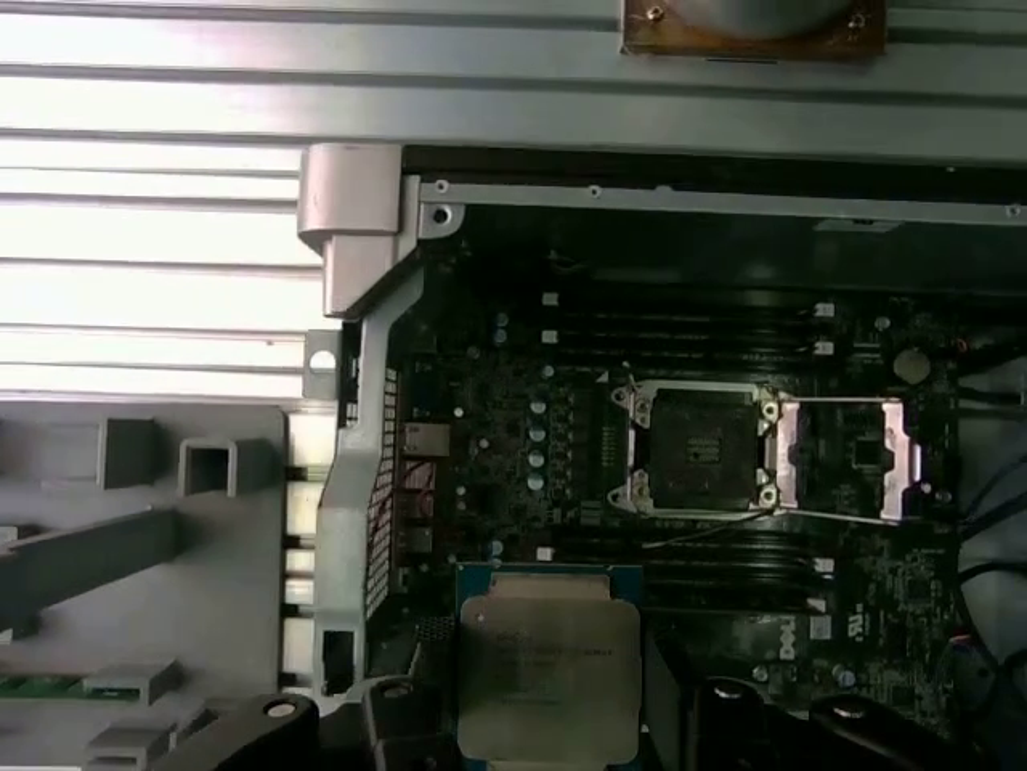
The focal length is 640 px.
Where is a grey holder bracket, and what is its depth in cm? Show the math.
Position in the image: (365, 217)
Edge pixels: (303, 159), (398, 264)
Span in pixels = sqrt((398 - 303)^2 + (264 - 159)^2) = 142 px
Real span ≈ 4.9 cm
Depth = focal length * real span / span in pixels = 640 * 4.9 / 142 = 22.1 cm
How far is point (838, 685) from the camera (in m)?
0.348
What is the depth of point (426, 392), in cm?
34.8
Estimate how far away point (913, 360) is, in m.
0.348
